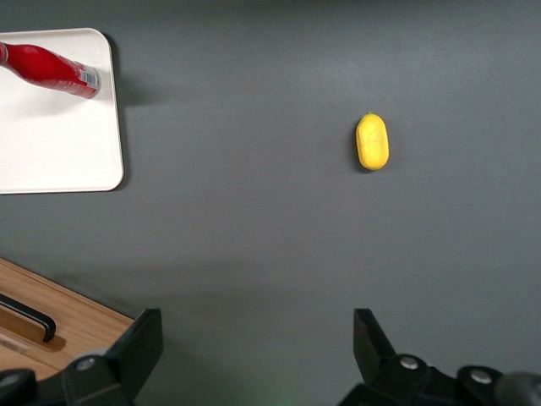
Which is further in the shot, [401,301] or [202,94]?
[401,301]

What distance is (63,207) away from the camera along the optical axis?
0.57 meters

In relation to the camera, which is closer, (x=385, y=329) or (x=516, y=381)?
(x=516, y=381)

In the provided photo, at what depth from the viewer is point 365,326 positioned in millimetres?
117

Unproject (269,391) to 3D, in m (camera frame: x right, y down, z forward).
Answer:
(-0.010, 0.356, 0.613)

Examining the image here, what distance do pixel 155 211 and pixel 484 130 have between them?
57.1cm

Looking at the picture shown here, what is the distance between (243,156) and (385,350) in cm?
47.2

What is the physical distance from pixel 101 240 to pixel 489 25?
738 mm

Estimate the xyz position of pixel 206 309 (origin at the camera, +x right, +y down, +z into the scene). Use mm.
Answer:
(-123, 193, 592)

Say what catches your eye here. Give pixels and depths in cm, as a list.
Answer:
- tray (59, 144): 55.5 cm

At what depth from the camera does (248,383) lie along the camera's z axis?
61.2 cm

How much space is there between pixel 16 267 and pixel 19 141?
0.735 feet

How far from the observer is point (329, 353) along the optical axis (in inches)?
23.54

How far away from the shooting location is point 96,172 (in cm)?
56.0

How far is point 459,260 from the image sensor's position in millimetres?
565

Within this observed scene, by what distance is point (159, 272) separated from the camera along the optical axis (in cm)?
58.5

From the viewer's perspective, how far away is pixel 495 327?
581 millimetres
